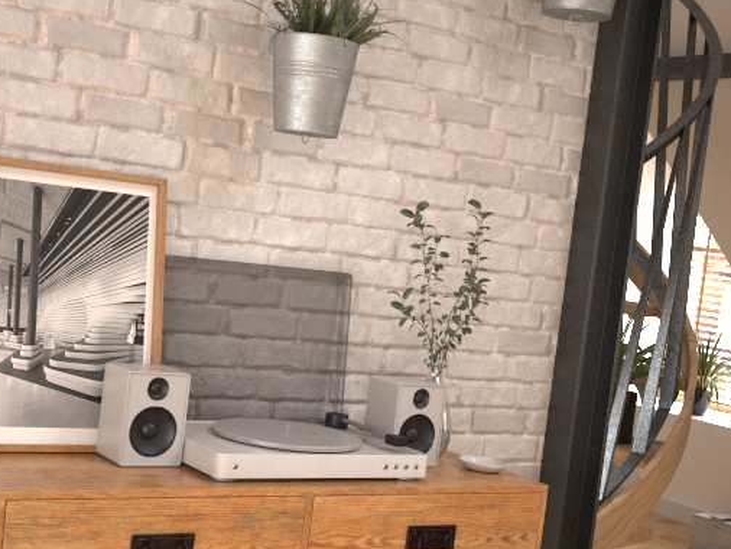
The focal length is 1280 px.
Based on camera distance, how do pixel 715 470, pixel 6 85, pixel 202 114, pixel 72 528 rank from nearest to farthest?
pixel 72 528, pixel 6 85, pixel 202 114, pixel 715 470

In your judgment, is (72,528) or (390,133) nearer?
(72,528)

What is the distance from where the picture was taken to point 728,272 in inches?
325

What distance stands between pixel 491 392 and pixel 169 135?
1.13 meters

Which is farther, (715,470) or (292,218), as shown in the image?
(715,470)

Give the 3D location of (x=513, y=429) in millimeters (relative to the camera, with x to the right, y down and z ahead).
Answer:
(395, 415, 3413)

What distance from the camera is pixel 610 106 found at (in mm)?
3384

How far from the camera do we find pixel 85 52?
2.66 metres

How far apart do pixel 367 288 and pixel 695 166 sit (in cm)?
154

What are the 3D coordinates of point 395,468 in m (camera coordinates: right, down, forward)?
(0.06, 0.41, 2.68)

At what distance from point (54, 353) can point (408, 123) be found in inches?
41.7

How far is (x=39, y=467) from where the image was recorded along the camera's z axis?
2398 mm

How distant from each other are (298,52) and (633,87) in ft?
3.87

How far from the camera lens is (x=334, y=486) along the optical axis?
8.43 ft

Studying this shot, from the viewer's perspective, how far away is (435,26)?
3.15 meters

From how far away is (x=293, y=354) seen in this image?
2.98 meters

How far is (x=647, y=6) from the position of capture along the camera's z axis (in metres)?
3.48

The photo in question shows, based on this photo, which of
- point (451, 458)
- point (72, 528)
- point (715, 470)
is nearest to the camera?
point (72, 528)

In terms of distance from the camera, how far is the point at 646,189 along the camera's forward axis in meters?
8.49

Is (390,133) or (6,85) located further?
(390,133)

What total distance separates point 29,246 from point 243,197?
1.75 feet

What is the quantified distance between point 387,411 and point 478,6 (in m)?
1.06

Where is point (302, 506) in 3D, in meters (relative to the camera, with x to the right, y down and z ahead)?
(-0.12, 0.46, 2.52)
